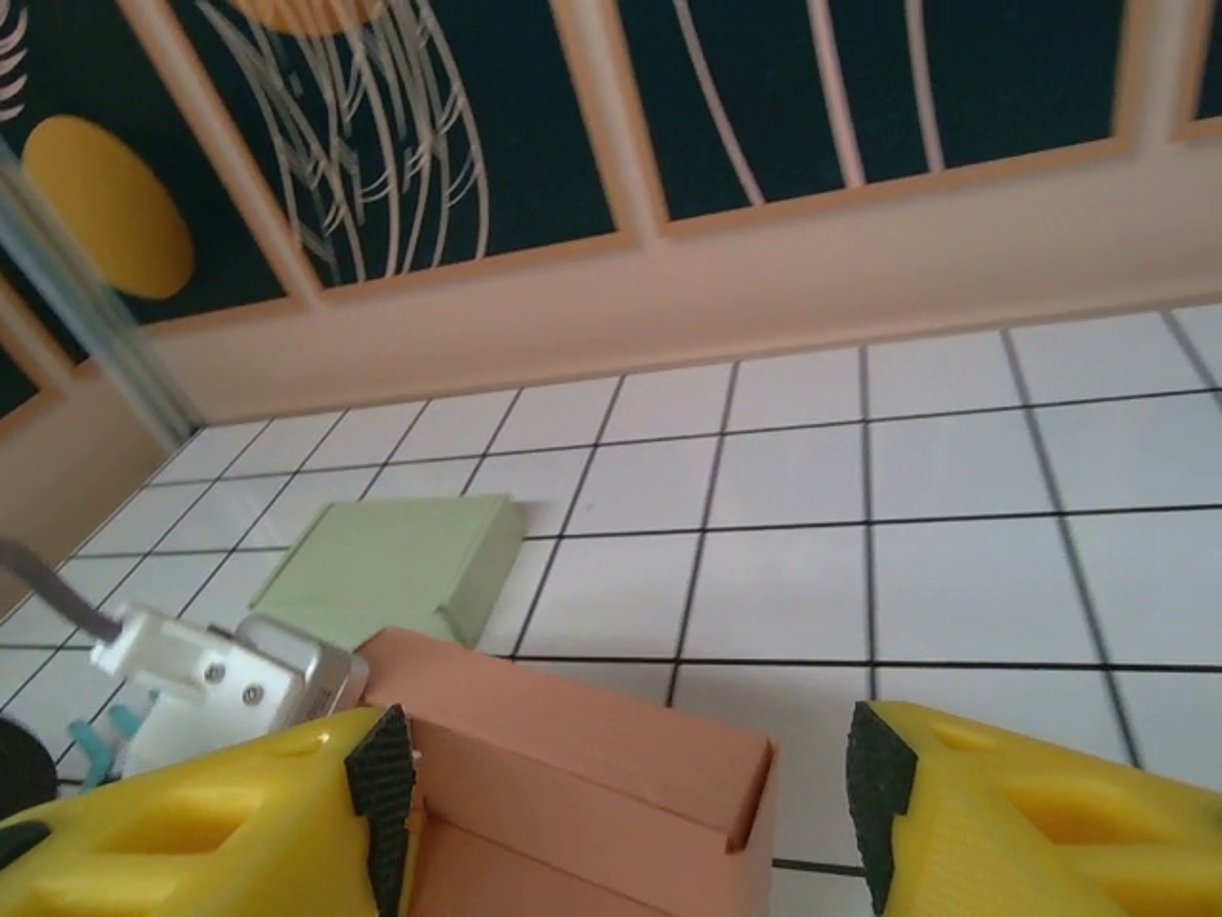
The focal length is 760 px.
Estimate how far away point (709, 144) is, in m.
0.558
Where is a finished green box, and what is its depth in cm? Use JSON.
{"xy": [417, 564], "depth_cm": 46.9}
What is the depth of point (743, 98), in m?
0.533
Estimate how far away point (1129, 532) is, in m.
0.386
